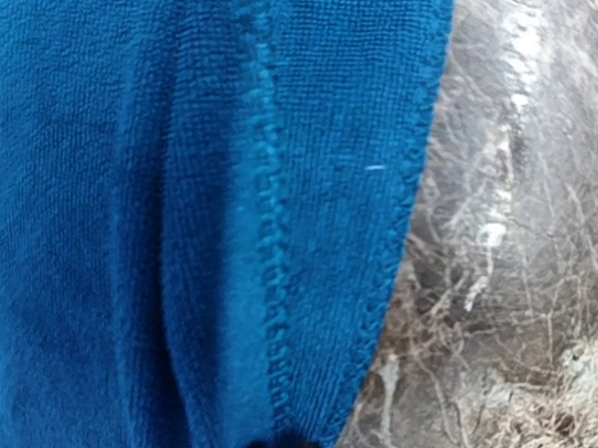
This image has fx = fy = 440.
**Question:** Estimate the camera's range to the spot at (528, 389). (Unit: centimetres) Answer in JSON.
**Answer:** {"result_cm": 9.2}

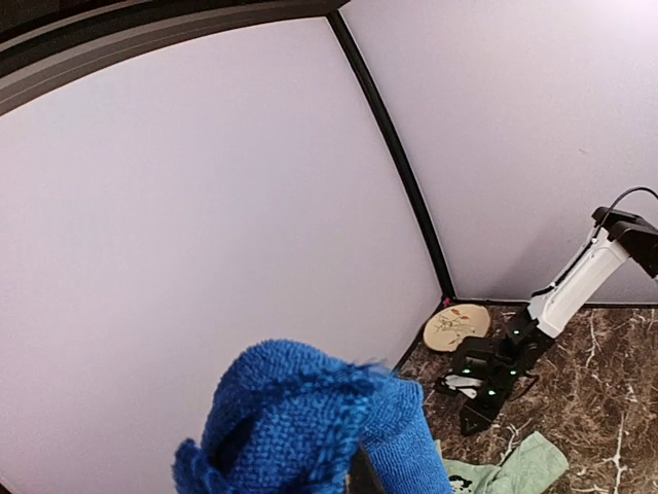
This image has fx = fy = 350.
**Question:** Estimate the camera's range to the spot at (574, 80). (Unit: centimetres) Answer in JSON.
**Answer:** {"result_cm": 55.9}

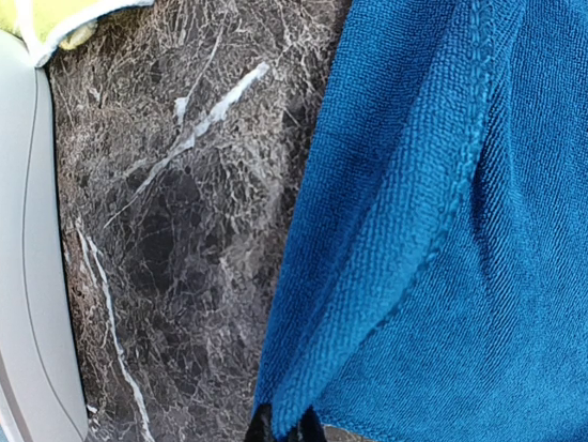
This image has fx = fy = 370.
**Question:** Estimate the camera's range to the spot at (452, 354). (Unit: centimetres) Answer in JSON.
**Answer:** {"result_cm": 12.8}

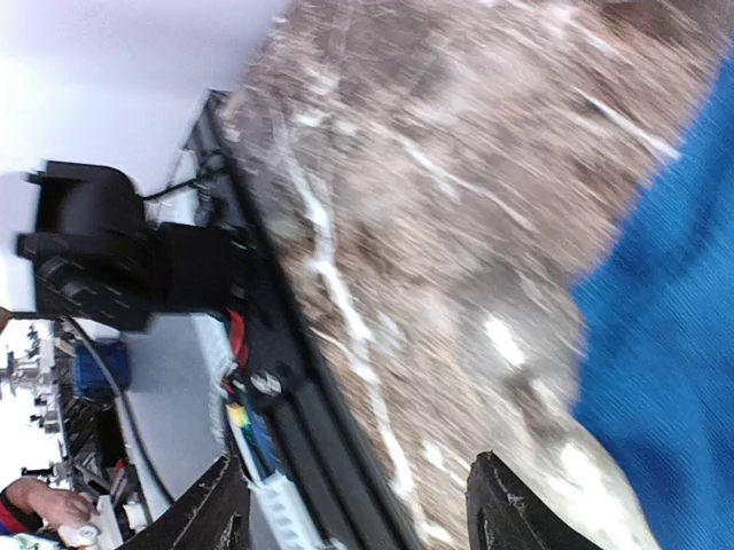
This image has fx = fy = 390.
**Question:** Estimate the camera's range to the spot at (201, 92). (Unit: centimetres) Answer in JSON.
**Answer:** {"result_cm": 36.4}

